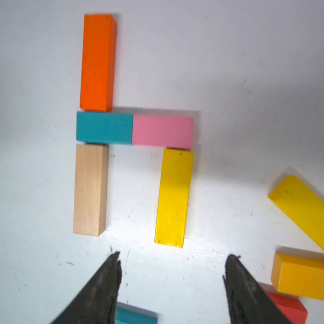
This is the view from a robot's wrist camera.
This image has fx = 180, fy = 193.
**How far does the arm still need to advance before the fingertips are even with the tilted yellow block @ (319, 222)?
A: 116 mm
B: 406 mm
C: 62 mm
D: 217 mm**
C

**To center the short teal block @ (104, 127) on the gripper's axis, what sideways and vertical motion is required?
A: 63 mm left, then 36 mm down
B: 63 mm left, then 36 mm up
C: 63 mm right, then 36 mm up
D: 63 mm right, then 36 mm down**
B

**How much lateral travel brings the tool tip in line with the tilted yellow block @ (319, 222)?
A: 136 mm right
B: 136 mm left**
A

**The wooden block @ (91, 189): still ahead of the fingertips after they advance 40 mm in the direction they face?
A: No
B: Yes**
B

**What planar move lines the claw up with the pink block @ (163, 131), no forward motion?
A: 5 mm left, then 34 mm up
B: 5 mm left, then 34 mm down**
A

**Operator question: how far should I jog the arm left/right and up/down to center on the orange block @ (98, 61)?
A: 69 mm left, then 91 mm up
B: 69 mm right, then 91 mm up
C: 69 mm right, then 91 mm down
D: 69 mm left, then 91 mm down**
A

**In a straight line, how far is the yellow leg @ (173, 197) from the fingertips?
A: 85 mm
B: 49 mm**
A

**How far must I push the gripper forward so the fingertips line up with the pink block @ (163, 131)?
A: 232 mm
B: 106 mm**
B

